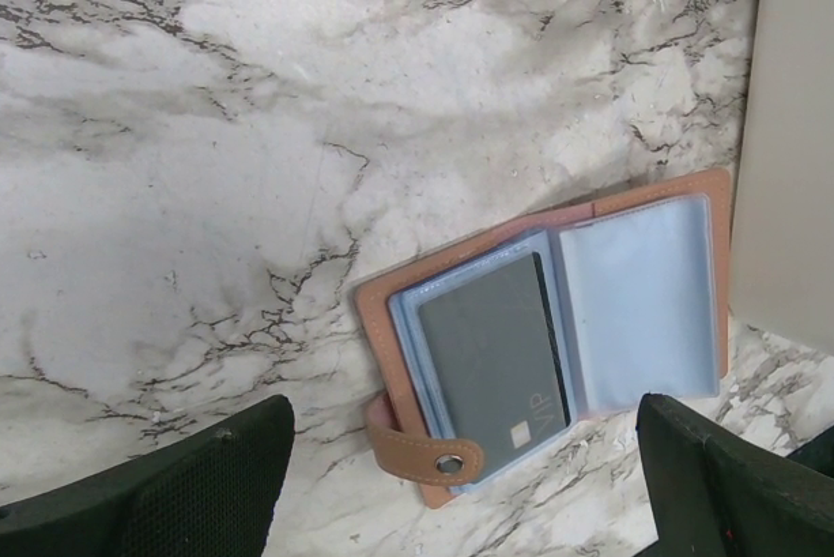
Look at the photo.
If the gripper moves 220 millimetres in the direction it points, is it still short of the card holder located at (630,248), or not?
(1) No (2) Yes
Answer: 1
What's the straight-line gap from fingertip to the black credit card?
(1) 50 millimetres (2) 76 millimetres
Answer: 2
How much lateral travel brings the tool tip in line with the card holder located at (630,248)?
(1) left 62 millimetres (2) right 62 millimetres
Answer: 2
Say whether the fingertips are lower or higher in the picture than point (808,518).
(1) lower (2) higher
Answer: 2
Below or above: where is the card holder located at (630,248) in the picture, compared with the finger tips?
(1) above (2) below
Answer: 1
